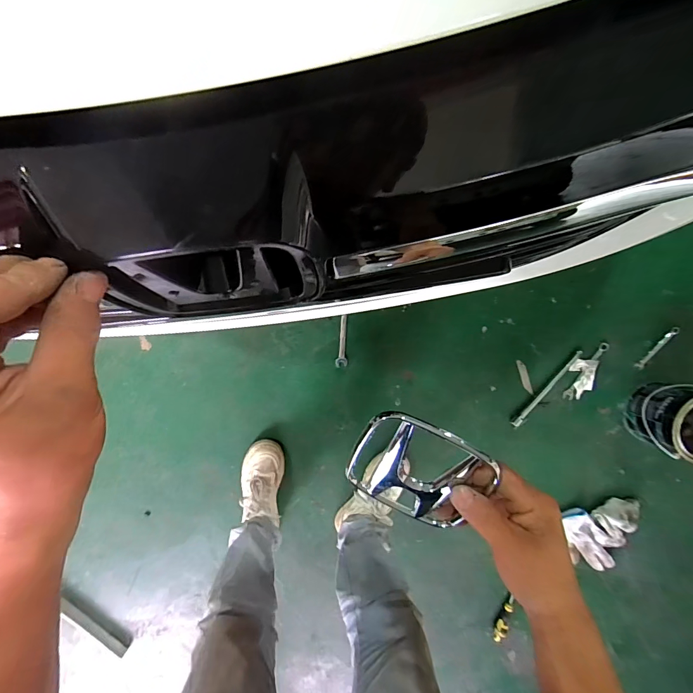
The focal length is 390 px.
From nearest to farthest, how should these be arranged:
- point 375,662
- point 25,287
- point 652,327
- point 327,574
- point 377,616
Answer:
point 25,287 → point 375,662 → point 377,616 → point 652,327 → point 327,574

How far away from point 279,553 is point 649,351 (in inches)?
42.44

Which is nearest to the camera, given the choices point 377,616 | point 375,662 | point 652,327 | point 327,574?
point 375,662

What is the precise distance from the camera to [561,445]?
3.137 ft

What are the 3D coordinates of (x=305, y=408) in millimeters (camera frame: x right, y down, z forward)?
(-109, 163, 1026)

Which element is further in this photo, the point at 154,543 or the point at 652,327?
the point at 154,543

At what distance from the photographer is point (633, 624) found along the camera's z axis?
1023mm

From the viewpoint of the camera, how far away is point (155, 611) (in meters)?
1.09

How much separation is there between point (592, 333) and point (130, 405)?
118.5 cm

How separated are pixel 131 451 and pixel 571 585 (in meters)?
1.03

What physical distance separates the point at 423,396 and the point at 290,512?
18.48 inches

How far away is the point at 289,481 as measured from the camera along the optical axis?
40.83 inches

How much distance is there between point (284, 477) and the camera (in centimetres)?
103.8

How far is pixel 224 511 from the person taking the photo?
1061 millimetres

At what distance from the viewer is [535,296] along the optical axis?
958mm

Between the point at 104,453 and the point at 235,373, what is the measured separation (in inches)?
15.39

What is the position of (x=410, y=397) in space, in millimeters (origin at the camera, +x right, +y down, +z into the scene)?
(163, 130, 995)

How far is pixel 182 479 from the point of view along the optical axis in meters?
1.04

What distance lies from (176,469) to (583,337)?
110.1cm

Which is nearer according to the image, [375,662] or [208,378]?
[375,662]

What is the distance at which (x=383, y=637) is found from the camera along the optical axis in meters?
0.62

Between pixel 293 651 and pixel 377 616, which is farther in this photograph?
pixel 293 651

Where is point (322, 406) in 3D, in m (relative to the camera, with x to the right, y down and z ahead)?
(-0.064, 0.159, 1.024)
